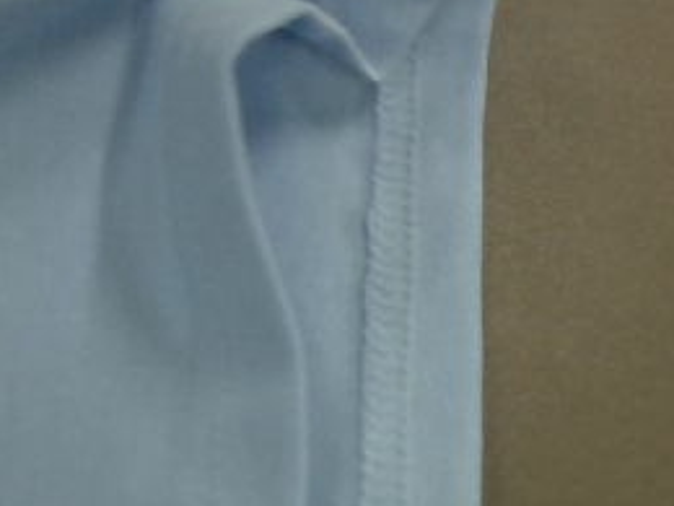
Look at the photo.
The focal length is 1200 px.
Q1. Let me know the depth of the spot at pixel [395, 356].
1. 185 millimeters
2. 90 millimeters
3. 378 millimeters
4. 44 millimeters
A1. 1.

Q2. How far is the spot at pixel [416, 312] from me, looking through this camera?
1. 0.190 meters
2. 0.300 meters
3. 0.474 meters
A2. 1.

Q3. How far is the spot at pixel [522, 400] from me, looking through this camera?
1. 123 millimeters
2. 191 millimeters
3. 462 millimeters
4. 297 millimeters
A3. 2.

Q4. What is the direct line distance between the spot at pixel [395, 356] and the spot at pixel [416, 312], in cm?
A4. 0.9 centimeters.

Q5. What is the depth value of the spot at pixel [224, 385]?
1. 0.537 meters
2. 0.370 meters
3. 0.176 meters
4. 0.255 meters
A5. 3.

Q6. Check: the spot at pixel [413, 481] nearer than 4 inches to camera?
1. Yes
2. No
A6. 2.

